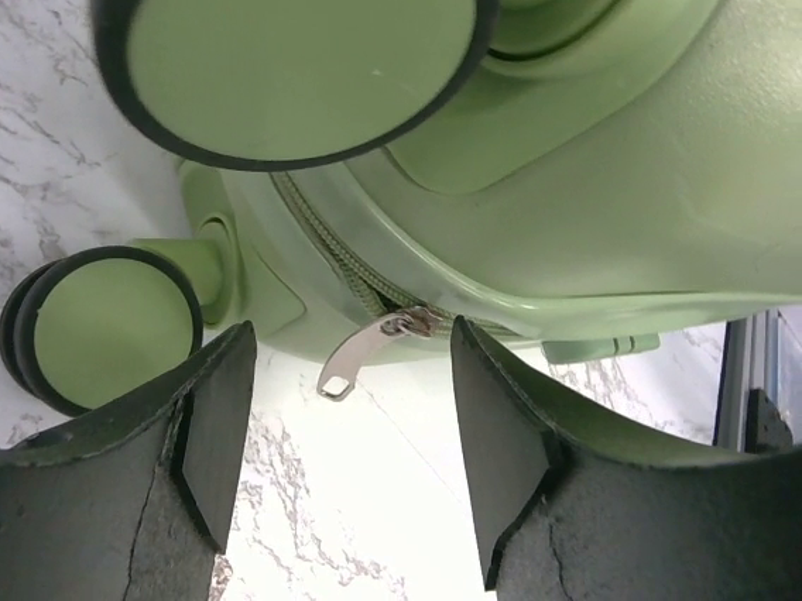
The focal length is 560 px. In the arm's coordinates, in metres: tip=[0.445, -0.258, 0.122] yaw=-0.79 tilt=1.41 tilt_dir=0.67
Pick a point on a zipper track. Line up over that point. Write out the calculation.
Zipper track: at (367, 284)
Spot straight below the gripper: (207, 412)
Gap right in the image ≈ 0.003 m
Gap up in the image ≈ 0.014 m
Image right, in the arm's axes = (cos(yaw), sin(yaw)) = (cos(-0.79), sin(-0.79)) = (0.704, -0.710)
Image up, in the arm's axes = (-sin(yaw), cos(yaw)) = (0.710, 0.704)
Move = gap right · image right + gap up · image up = 0.003 · (0.704, -0.710) + 0.014 · (0.710, 0.704) = (0.012, 0.008) m
Goal = tip + move = (0.445, -0.258) + (0.012, 0.008) = (0.457, -0.250) m
Length of the move = √(0.012² + 0.008²) = 0.014 m
Lined up before moving (within 0.02 m)? 0.014 < 0.02, so yes
